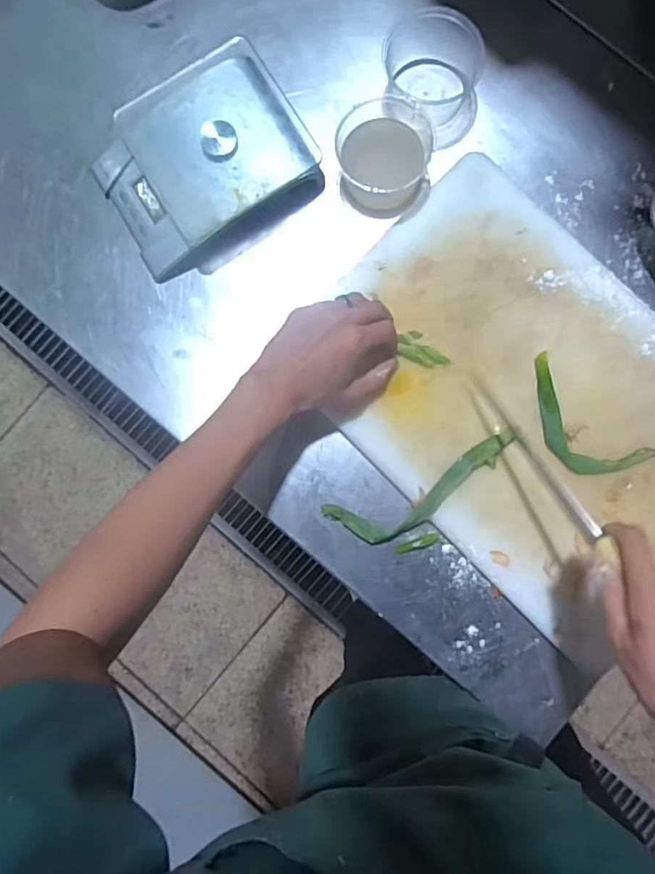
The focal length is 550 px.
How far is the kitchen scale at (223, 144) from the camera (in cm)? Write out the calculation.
Endpoints: (120, 216), (295, 110)
True span: about 19.8 cm
Apparent span = sqrt((295 - 120)^2 + (216 - 110)^2) = 205 px
Distance = focal length * true span / apparent span = 550 * 19.8 / 205 = 53.1 cm
